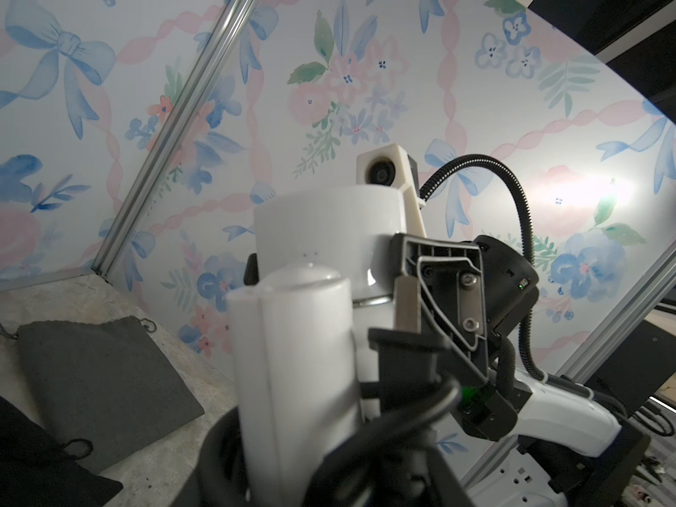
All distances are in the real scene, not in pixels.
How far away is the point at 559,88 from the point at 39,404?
1.005 m

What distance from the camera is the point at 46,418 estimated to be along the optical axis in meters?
0.334

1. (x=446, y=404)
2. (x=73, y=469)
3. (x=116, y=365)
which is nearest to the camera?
(x=446, y=404)

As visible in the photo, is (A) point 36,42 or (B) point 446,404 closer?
(B) point 446,404

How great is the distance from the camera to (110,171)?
56.1 cm

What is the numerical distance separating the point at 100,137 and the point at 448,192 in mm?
702

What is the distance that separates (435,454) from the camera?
72 millimetres

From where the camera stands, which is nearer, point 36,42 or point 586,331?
point 36,42

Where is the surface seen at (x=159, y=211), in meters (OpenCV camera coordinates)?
(-0.440, -0.095, 0.670)

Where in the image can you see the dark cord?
(411, 408)

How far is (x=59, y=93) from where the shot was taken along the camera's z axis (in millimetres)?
407

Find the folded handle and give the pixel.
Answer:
[293, 373]

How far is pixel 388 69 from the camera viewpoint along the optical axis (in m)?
0.622

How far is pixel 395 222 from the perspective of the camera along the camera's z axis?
10.8cm

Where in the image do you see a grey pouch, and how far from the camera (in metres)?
(104,373), 0.420 metres

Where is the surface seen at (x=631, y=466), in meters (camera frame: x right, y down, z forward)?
(0.328, 0.223, 0.337)

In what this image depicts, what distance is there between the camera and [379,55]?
620 millimetres

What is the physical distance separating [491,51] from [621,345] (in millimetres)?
657

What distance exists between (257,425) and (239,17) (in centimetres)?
77.3

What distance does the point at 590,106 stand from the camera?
609mm
